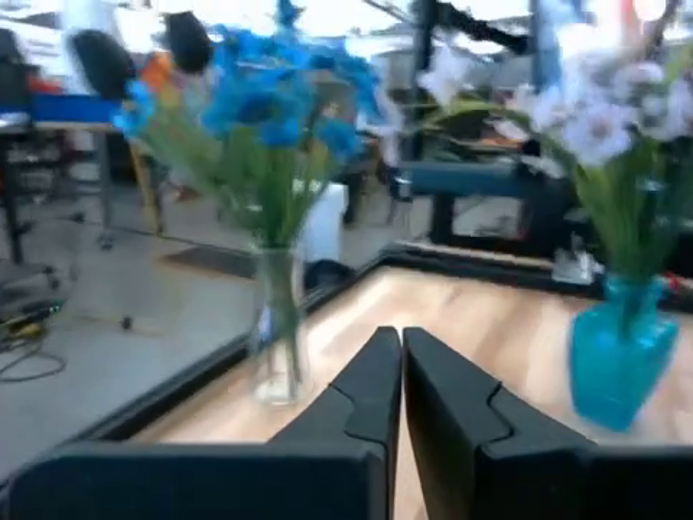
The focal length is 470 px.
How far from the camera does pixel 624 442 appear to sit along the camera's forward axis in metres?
0.374

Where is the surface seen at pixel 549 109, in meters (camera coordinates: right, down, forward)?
(0.129, -0.096, 0.294)

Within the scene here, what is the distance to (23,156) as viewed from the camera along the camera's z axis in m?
2.879

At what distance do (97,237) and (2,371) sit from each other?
2255 millimetres

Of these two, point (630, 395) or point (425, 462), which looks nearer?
point (425, 462)

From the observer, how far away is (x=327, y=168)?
1.071 ft

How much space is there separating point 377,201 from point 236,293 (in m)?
2.826

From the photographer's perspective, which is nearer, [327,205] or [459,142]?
[459,142]

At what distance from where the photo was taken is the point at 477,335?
1.855 ft

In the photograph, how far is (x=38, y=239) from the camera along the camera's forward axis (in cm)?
388.6

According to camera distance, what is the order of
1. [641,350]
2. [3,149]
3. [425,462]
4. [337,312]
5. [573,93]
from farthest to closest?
[3,149], [337,312], [641,350], [573,93], [425,462]

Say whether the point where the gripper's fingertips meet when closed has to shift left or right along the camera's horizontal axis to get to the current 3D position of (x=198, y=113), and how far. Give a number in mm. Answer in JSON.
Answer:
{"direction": "left", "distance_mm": 111}

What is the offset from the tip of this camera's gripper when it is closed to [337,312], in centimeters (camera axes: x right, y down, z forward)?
(-2.5, 5.0, 51.7)

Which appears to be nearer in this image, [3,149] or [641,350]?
[641,350]

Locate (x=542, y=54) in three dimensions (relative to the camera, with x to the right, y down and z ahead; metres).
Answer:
(0.408, -0.429, 0.961)

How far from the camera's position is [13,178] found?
2.804 meters

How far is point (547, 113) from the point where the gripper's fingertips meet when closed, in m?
0.246

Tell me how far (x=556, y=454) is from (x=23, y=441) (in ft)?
6.617

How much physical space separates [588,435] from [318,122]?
335 millimetres

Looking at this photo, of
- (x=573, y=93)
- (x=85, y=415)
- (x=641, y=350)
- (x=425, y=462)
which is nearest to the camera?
(x=425, y=462)

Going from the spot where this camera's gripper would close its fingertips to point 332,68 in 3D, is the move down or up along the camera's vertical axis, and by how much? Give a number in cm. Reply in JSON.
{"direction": "up", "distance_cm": 14.6}

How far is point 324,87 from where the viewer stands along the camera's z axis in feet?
1.021

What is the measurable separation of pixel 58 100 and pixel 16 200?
1.058 meters

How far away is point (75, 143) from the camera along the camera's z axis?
429.7 centimetres

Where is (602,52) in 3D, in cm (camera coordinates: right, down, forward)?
(17.6, -14.3, 31.5)

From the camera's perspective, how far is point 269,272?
1.146ft

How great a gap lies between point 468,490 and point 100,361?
2.376 m
